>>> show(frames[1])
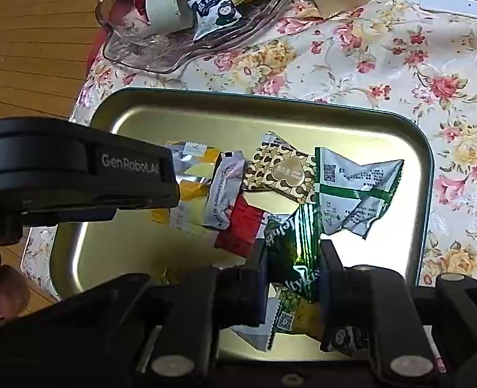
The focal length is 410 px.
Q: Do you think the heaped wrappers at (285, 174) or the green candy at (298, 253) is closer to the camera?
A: The green candy
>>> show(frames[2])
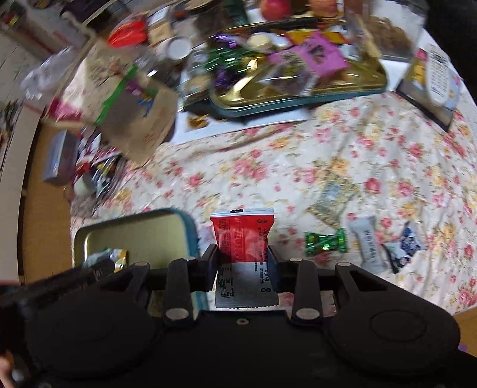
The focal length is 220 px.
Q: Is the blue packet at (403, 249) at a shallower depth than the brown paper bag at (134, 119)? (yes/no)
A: Yes
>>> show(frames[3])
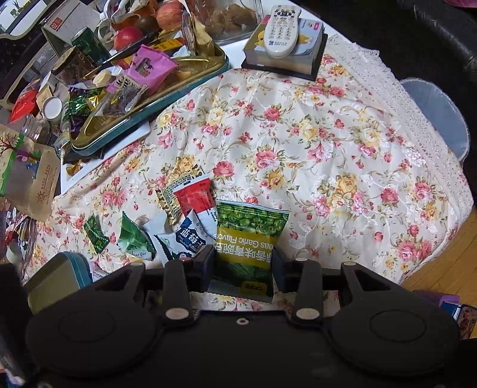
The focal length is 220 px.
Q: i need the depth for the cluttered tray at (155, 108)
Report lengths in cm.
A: 30.4 cm
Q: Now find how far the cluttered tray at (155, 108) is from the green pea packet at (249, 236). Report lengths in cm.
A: 27.1 cm
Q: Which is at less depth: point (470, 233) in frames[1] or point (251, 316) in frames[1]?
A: Point (251, 316) in frames[1]
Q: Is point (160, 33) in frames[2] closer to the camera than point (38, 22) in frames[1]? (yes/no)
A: Yes
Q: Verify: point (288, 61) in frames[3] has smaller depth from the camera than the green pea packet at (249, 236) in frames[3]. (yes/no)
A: No
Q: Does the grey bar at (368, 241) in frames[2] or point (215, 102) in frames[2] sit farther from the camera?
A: Point (215, 102) in frames[2]
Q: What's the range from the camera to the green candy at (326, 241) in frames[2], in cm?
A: 27.5 cm
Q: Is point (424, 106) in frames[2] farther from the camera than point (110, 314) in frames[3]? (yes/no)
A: Yes
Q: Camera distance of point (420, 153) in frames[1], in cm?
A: 28.6 cm
